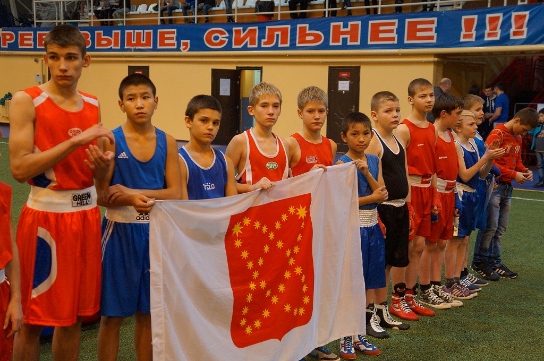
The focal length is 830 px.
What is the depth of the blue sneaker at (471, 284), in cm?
613.9
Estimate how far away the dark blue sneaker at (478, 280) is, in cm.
630.1
